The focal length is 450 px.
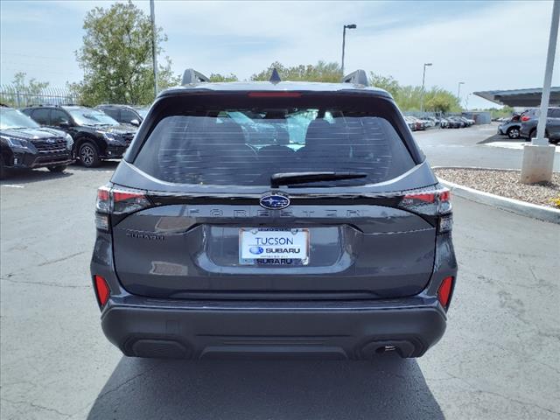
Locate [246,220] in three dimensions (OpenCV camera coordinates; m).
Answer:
(-0.17, 0.05, 2.24)

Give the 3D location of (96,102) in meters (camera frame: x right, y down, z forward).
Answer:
(-12.01, -7.02, 29.66)

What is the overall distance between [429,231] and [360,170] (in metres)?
0.47

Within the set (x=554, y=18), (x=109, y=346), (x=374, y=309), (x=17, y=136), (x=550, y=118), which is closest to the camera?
(x=374, y=309)

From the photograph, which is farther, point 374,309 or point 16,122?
point 16,122

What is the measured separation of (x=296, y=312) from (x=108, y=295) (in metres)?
1.00

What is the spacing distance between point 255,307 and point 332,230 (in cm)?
54

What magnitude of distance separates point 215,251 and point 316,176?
2.09 feet

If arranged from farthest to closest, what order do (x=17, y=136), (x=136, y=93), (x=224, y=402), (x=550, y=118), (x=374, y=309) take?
1. (x=136, y=93)
2. (x=550, y=118)
3. (x=17, y=136)
4. (x=224, y=402)
5. (x=374, y=309)

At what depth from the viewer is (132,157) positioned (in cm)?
247

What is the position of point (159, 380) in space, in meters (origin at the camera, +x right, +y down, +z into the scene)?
(-0.80, 1.13, 3.00)

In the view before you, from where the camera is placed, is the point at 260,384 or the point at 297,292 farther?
the point at 260,384

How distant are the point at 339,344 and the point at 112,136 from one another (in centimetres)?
1283

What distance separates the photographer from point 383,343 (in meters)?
2.32

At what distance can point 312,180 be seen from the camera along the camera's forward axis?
90.6 inches

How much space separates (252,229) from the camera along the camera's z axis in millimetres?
2258

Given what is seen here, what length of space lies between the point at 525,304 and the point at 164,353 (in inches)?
133

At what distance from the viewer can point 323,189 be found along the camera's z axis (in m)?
2.27

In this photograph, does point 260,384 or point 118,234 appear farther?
point 260,384

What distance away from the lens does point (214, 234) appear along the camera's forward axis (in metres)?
2.27

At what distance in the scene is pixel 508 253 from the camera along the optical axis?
18.5 ft

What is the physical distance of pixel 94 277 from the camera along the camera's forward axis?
8.12 ft

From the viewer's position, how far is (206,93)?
255 cm
